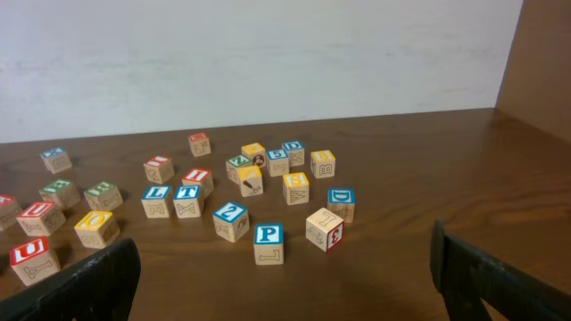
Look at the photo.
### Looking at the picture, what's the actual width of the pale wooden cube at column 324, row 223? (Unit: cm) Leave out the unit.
4.2

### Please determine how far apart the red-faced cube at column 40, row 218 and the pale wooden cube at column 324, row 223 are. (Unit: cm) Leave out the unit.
32.9

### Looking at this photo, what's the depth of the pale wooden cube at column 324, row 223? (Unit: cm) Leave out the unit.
31.0

